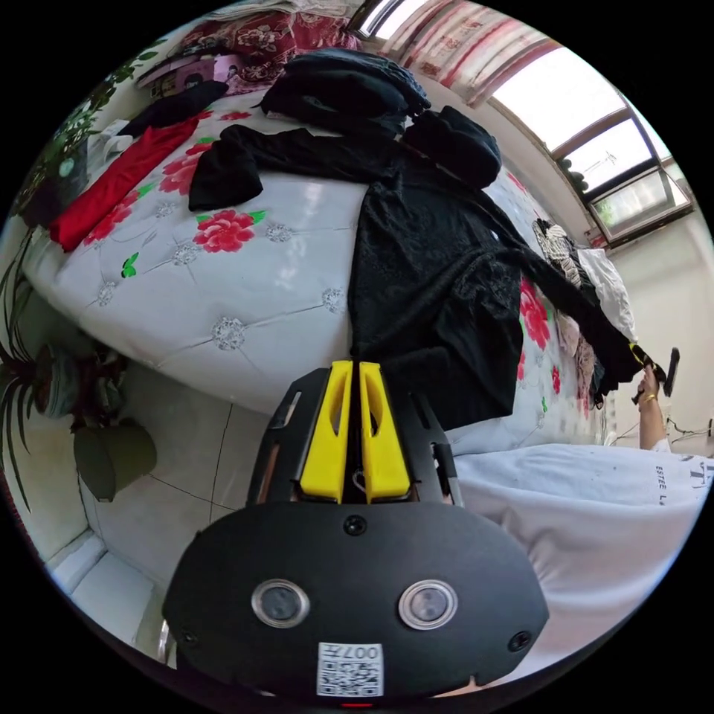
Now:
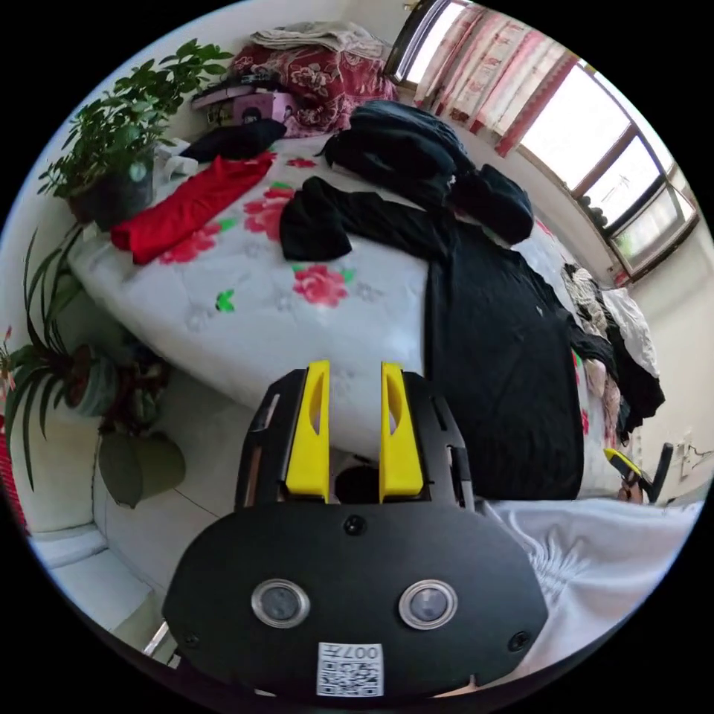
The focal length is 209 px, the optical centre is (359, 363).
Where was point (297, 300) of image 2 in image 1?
[196, 250]
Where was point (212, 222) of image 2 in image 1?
[132, 191]
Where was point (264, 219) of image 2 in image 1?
[180, 176]
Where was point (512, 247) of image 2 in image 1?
[477, 191]
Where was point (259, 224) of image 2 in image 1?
[175, 182]
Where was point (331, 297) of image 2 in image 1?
[234, 242]
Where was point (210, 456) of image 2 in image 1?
[178, 435]
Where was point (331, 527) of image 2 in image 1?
on the gripper
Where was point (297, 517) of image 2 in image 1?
on the gripper
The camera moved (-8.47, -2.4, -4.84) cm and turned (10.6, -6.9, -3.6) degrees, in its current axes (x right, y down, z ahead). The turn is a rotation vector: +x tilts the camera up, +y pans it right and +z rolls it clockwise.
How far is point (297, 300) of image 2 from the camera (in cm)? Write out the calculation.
Match in image 1: (196, 250)
Lens distortion: too large to triangulate
Depth by eye ≈ 29.5 cm
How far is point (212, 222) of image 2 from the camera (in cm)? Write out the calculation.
Match in image 1: (132, 191)
Lens distortion: too large to triangulate
Depth by eye ≈ 31.2 cm
